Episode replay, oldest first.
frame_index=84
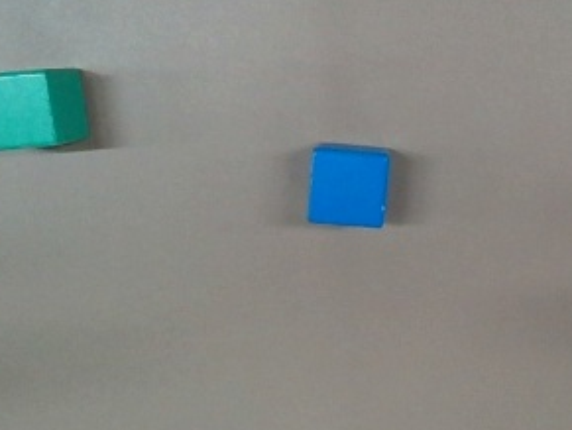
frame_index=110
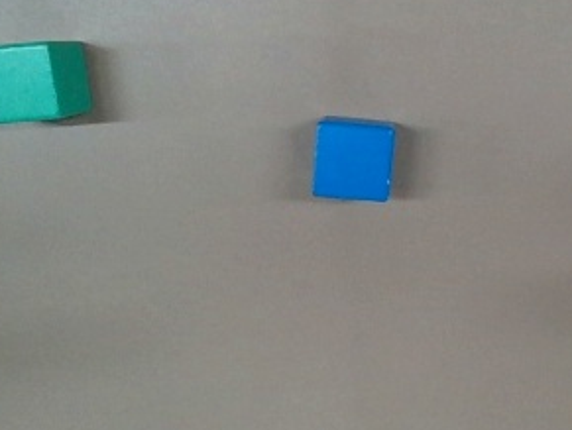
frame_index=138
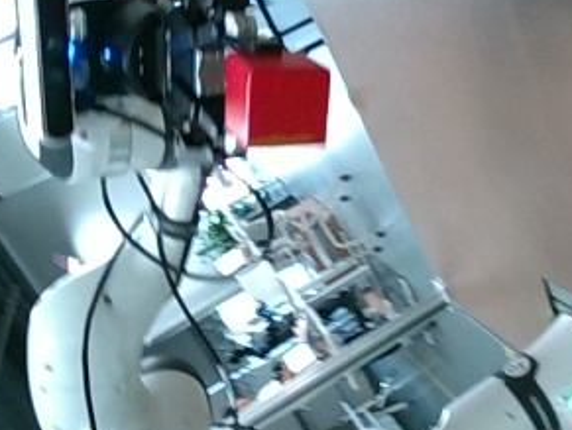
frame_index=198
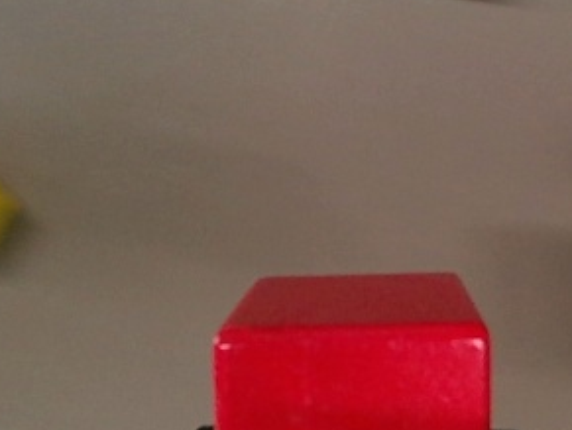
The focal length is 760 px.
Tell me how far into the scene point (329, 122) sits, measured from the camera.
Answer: Estimated at 13.4 inches.
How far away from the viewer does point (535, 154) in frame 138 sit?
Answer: It's roughly 35.7 inches from the lens.
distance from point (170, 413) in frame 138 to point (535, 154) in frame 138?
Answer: Around 20.2 inches, point to point.
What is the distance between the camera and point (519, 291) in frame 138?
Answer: It's roughly 48.4 inches from the lens.
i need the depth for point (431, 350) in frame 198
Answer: Its depth is about 5.4 inches.
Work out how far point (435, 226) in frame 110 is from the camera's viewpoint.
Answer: The camera is 21.4 inches from point (435, 226) in frame 110.
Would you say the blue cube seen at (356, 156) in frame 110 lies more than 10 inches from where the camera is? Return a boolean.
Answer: true
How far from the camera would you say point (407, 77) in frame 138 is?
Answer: The depth is 47.2 inches.
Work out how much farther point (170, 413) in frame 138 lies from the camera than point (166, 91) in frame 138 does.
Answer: Roughly 11.2 inches.
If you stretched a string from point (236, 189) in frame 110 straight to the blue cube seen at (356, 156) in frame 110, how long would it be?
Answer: Around 4.3 inches.
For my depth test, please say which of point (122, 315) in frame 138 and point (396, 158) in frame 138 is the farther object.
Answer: It would be point (396, 158) in frame 138.
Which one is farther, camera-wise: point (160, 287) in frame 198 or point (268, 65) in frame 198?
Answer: Point (160, 287) in frame 198 sits farther back.
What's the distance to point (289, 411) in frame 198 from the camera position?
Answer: It's 5.6 inches away.
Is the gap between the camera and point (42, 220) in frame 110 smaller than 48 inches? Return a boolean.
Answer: true
